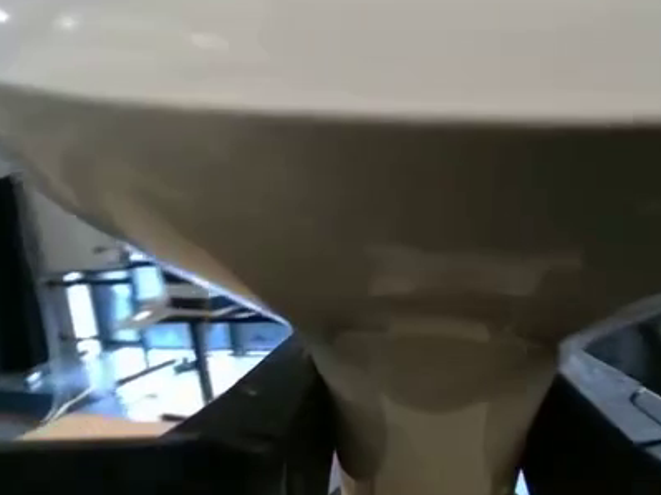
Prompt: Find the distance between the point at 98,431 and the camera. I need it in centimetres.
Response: 112.5

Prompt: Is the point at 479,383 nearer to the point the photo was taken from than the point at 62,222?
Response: yes

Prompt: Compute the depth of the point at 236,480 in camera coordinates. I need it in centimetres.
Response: 4.3

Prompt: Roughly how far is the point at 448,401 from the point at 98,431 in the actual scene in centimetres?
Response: 121.7

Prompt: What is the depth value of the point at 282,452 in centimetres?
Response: 5.9

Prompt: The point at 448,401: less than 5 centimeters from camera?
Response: no

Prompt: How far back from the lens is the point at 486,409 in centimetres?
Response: 6.8

